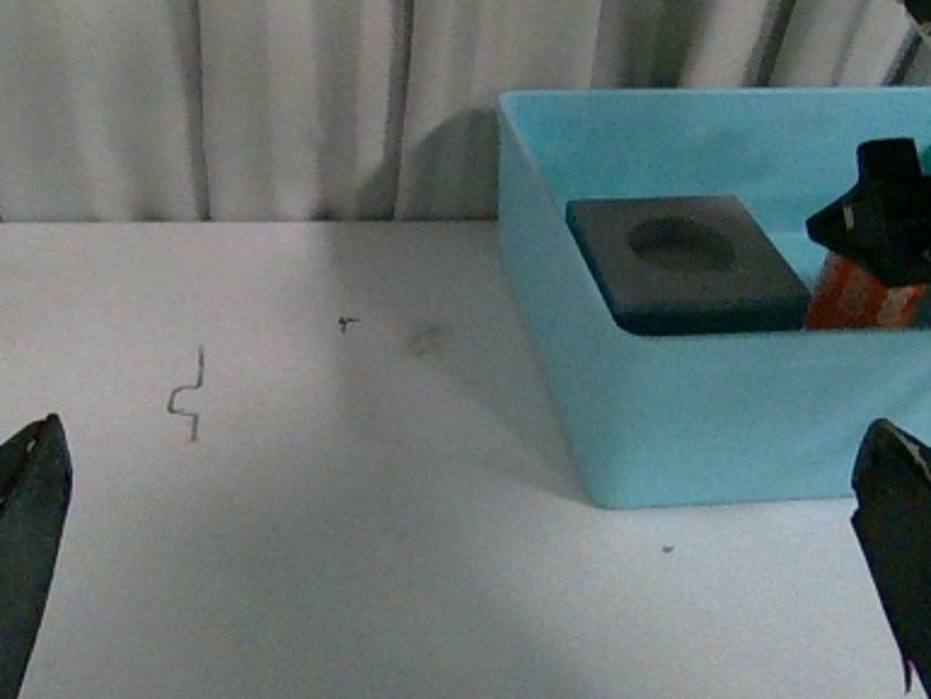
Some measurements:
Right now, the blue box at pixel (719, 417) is 32.9cm from the gripper tips.
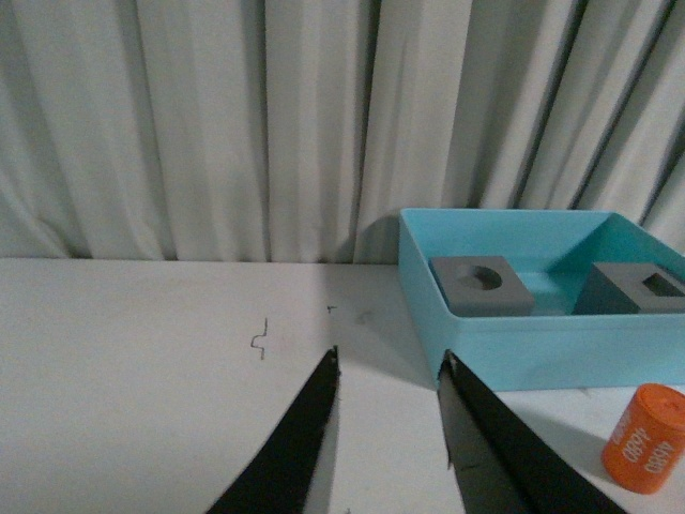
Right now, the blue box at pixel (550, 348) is 35.7cm from the gripper tips.
